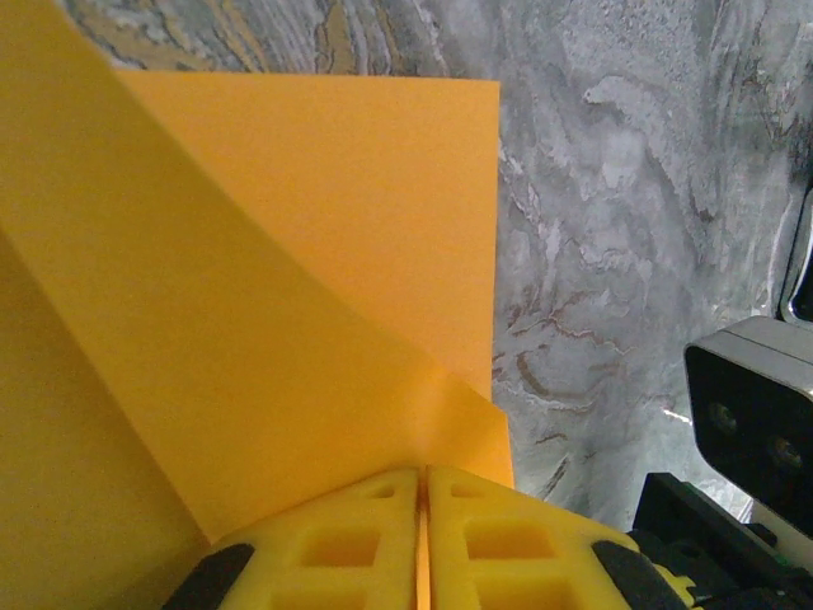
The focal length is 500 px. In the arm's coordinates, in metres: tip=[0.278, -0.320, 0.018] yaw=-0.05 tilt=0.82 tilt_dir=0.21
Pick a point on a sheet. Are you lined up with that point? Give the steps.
Sheet: at (305, 254)
Going straight down, the gripper lands at: (409, 486)
Offset right in the image ≈ -0.020 m
Offset up in the image ≈ 0.047 m
Image right, in the arm's axes = (cos(yaw), sin(yaw)) = (cos(-0.05), sin(-0.05)) = (0.999, -0.050)
Image up, in the arm's axes = (-sin(yaw), cos(yaw)) = (0.050, 0.999)
Move = offset right · image right + offset up · image up = -0.020 · (0.999, -0.050) + 0.047 · (0.050, 0.999) = (-0.018, 0.048) m
Target = tip + move = (0.278, -0.320) + (-0.018, 0.048) = (0.260, -0.272) m
Length of the move = √((-0.018)² + 0.048²) = 0.051 m
Lined up (within 0.02 m)? 0.051 ≥ 0.02, so no
